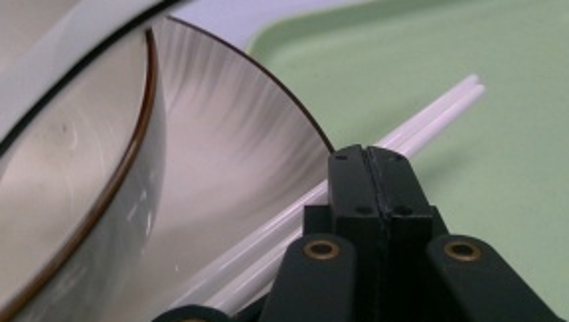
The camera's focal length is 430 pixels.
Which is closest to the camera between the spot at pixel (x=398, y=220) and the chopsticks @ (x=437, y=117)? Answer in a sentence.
Of the spot at pixel (x=398, y=220) and the chopsticks @ (x=437, y=117), the lower depth value goes to the spot at pixel (x=398, y=220).
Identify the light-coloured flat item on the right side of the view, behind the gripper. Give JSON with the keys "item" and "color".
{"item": "tray", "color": "light green"}
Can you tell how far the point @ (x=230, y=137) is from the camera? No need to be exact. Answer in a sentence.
The z-distance from the camera to the point @ (x=230, y=137) is 15 cm.
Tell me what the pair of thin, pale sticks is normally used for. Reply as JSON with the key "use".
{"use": "picking up and eating food"}
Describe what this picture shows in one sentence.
A black gripper is positioned over a pair of pale chopsticks that rest across a white, brown-rimmed dish, with another brown-rimmed piece of dishware at the left and a light green tray behind.
